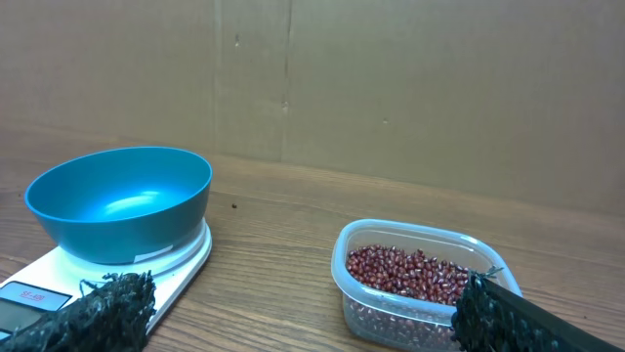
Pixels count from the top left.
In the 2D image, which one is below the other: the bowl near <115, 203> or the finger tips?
the finger tips
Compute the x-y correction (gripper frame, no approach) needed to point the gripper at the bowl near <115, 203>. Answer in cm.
23.3 centimeters to the left and 11.6 centimeters down
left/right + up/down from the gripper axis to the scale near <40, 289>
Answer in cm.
24.7 centimeters to the left and 14.4 centimeters down
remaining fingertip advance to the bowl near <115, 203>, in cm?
about 25.3 centimeters
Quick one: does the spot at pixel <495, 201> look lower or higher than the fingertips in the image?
higher
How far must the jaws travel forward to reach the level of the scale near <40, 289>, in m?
about 0.144 meters
